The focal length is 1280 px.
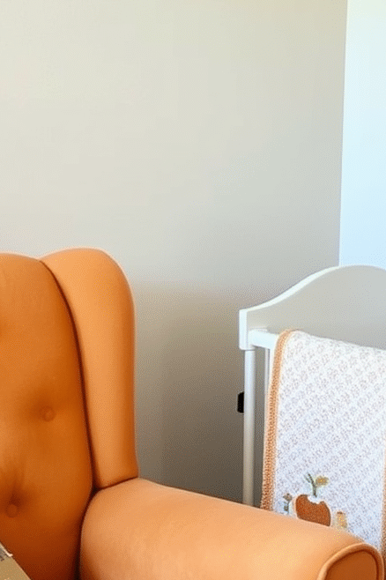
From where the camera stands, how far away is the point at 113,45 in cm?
280

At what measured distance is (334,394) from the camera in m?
2.43

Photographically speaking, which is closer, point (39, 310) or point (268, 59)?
point (39, 310)

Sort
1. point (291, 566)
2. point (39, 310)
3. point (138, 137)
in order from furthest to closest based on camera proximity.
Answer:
1. point (138, 137)
2. point (39, 310)
3. point (291, 566)

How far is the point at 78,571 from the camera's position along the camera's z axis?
7.92 feet

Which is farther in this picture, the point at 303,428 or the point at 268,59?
the point at 268,59

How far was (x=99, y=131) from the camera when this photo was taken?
9.20ft

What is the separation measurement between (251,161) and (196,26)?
14.0 inches

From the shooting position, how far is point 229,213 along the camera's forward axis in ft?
10.0

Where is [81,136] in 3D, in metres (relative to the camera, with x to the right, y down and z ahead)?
(-0.24, -0.33, 2.78)

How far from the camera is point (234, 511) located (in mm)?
2198

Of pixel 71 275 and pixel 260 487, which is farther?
pixel 260 487

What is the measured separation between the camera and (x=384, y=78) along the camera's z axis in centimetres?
313

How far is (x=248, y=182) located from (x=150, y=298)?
385 mm

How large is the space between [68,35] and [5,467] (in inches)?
37.6

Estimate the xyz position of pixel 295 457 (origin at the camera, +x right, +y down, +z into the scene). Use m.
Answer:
(0.20, 0.33, 2.53)

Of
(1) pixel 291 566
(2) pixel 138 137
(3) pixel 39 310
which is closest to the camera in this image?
(1) pixel 291 566

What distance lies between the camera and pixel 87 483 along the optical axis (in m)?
2.43

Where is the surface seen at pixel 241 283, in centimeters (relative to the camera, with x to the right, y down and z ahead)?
(12, -2, 311)

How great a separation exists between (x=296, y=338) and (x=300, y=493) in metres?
0.31

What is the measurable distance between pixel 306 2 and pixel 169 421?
1.06 m

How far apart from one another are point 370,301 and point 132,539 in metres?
0.91

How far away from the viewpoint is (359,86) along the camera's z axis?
3205 mm
